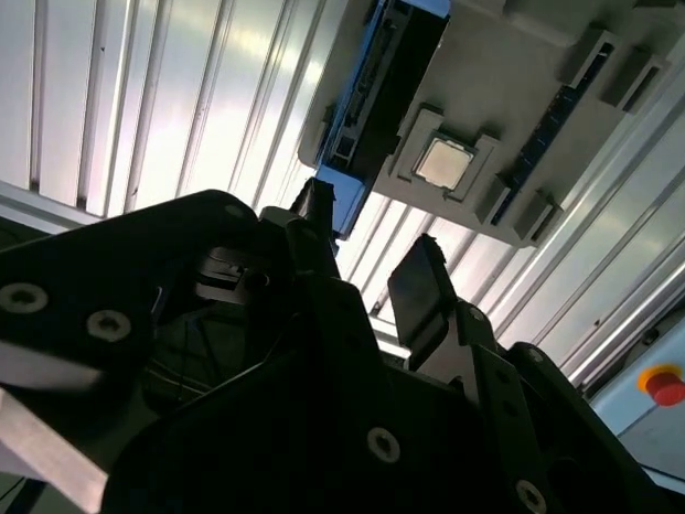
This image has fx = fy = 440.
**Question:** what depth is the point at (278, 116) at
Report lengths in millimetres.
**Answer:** Close to 330 mm.

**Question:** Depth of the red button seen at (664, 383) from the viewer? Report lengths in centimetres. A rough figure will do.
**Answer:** 38 cm, roughly.

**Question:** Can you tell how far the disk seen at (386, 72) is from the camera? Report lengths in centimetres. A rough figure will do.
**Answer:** Estimated at 17 cm.

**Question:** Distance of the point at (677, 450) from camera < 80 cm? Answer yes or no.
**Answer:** Yes.

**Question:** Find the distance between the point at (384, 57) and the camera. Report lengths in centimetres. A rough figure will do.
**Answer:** Roughly 16 cm.

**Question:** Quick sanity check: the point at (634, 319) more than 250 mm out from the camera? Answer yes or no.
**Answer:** Yes.

